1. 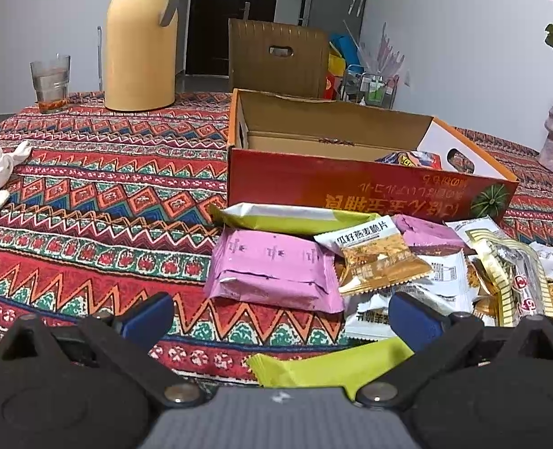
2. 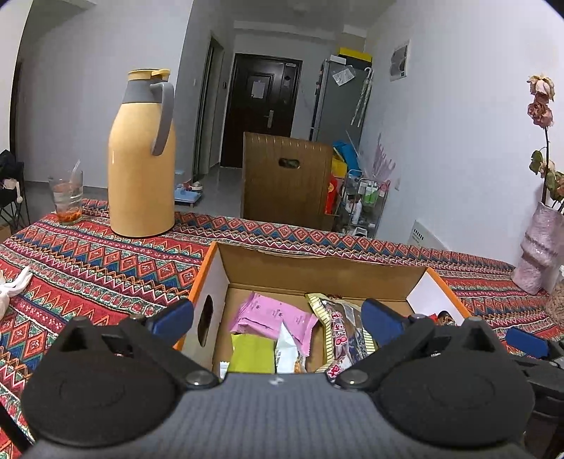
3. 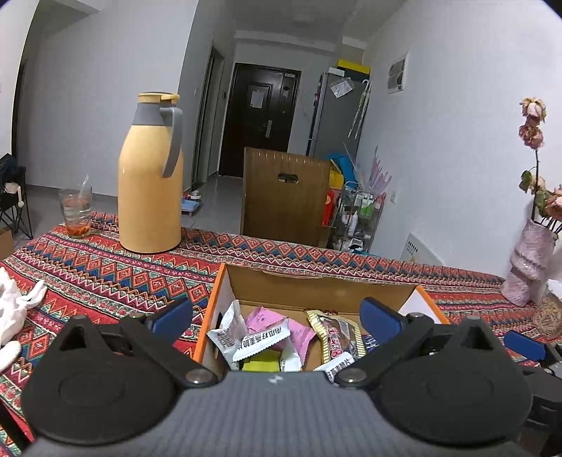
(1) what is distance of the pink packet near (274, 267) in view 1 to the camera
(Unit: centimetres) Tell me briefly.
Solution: 23.3 cm or so.
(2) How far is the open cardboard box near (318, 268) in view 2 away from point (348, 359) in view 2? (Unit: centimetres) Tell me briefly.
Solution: Just about 14.5 cm.
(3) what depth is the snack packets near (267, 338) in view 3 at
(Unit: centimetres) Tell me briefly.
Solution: The depth is 24.3 cm.
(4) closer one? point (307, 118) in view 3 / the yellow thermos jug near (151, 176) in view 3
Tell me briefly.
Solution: The yellow thermos jug near (151, 176) in view 3, it seems.
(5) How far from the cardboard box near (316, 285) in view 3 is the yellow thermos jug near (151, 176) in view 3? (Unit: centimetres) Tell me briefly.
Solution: About 33.8 cm apart.
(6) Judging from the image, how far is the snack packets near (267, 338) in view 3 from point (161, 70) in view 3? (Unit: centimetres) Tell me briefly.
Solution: roughly 280.9 cm
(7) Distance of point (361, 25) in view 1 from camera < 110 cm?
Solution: no
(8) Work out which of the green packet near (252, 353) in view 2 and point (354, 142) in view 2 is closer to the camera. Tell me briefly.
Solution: It's the green packet near (252, 353) in view 2.
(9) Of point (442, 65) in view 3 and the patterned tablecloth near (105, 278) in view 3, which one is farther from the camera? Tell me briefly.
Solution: Point (442, 65) in view 3 is deeper.
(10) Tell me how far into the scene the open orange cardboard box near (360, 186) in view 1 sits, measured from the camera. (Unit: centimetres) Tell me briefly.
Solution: 29.6 cm from the camera.
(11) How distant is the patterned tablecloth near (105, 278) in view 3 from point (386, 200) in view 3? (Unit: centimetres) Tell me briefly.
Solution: Around 196.6 cm.
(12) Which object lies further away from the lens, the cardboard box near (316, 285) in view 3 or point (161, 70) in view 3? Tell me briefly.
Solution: Point (161, 70) in view 3 is further away.
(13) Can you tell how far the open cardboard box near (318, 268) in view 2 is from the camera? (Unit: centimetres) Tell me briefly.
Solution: 35.9 cm, roughly.
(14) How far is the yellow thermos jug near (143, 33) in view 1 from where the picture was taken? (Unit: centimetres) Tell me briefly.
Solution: Depth: 47.2 cm.
